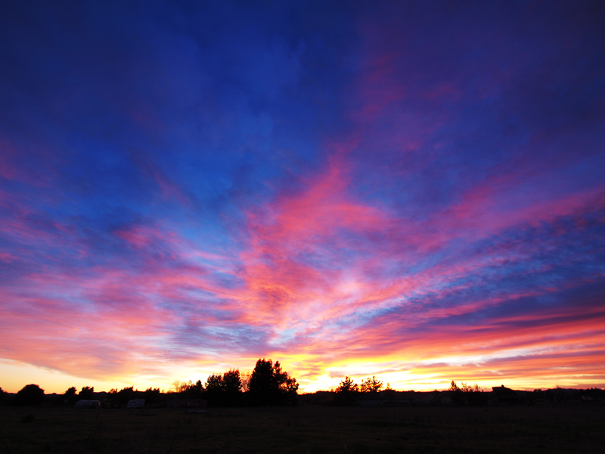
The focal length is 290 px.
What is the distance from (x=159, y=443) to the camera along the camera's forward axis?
77.4 feet

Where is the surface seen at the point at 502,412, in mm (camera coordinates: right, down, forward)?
(40043, 37167, 57969)

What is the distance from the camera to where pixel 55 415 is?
5066 cm

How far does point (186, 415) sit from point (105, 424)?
1894 cm

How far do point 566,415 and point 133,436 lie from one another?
65757 millimetres

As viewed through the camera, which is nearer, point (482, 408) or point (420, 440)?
point (420, 440)

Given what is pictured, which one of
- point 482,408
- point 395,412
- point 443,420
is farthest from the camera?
point 482,408

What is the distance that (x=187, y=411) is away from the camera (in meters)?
65.8

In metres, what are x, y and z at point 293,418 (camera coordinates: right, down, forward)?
(-1.44, 31.69, 48.06)

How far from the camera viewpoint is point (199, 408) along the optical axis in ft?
256

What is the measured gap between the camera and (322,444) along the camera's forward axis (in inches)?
896

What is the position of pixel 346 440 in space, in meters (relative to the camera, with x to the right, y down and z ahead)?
(3.76, 18.14, 24.59)

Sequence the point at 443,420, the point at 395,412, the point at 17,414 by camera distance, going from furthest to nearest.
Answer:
1. the point at 395,412
2. the point at 17,414
3. the point at 443,420

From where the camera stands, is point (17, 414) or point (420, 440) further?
point (17, 414)

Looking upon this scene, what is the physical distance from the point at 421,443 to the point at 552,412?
184 ft

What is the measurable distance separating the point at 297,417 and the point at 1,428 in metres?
38.4

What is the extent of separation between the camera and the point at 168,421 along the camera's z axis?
43156 millimetres

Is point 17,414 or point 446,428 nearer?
point 446,428

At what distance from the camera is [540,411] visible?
60656 millimetres

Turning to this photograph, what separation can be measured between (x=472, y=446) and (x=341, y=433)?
494 inches

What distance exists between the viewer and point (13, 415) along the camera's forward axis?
48.5 metres

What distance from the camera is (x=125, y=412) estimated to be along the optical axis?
224 feet

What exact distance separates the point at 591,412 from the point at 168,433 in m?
72.9
